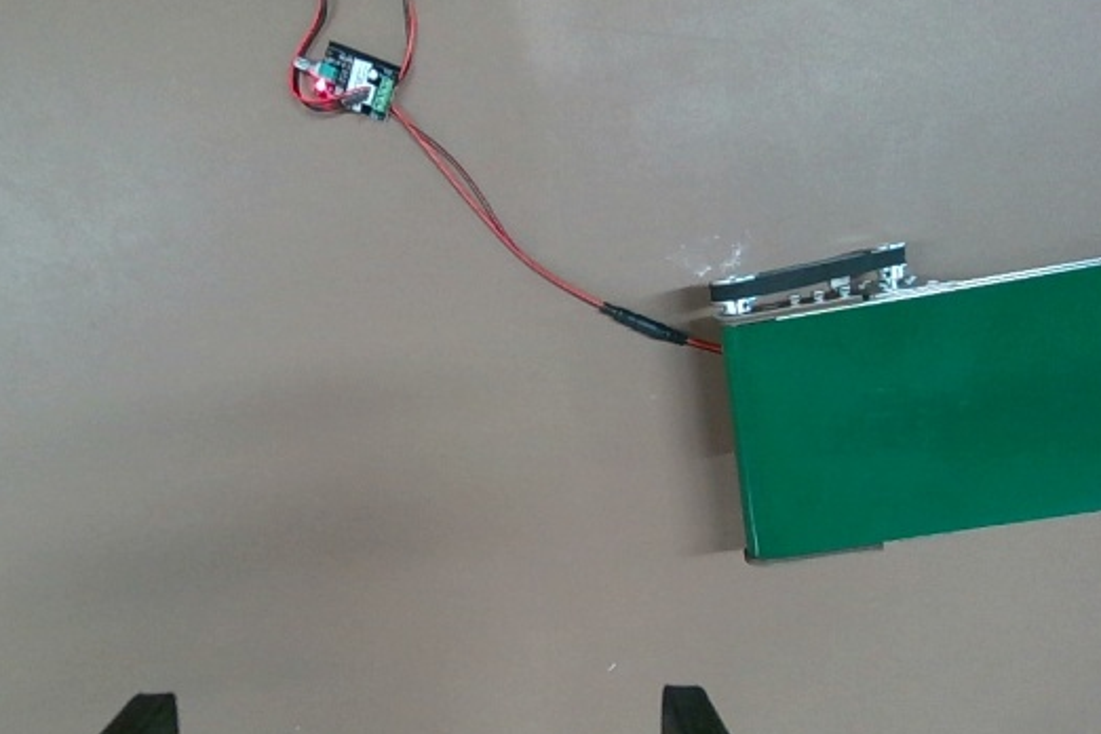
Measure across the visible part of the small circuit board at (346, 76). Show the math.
Real span ≈ 5.3 cm
Edge pixels: (317, 65), (394, 96)
Span in the image = √((394 - 317)² + (96 - 65)²) = 83 px
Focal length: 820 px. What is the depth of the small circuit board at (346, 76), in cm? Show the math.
Depth = focal length · real span / span in the image = 820 · 5.3 / 83 = 52.4 cm
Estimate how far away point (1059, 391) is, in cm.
46.8
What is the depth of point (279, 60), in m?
0.527
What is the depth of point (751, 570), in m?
0.581
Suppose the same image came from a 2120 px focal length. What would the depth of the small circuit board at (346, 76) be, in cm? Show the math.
Depth = focal length · real span / span in the image = 2120 · 5.3 / 83 = 135.4 cm
